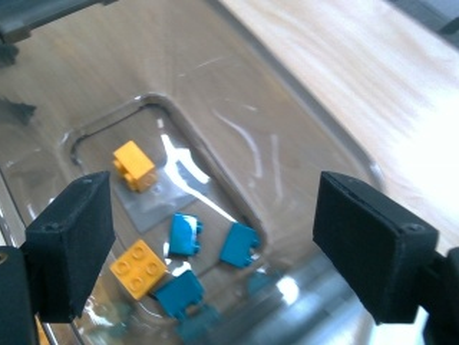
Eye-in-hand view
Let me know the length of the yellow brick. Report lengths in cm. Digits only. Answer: 4.3
